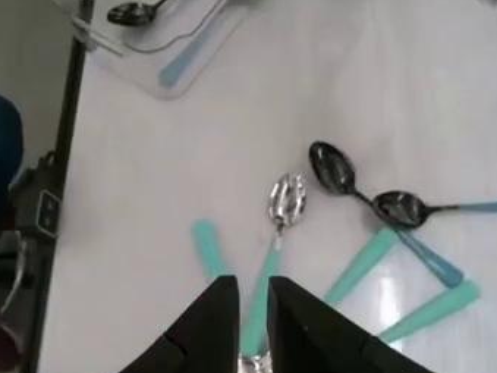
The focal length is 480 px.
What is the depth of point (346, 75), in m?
0.556
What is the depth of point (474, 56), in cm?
54.6
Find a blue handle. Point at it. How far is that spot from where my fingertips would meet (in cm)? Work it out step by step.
Where the fingertips would meet: pixel (253, 295), depth ≈ 10.9 cm
Blue handle: pixel (442, 269), depth ≈ 47.8 cm
Ahead = object depth - fingertip depth = 47.8 - 10.9 = 36.9 cm
Right of the fingertips ≈ 22.7 cm
Down from the fingertips ≈ 3.7 cm
Total distance = √(ahead² + right² + down²) = √(36.9² + 22.7² + 3.7²) = 43.5 cm
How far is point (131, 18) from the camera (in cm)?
58.9
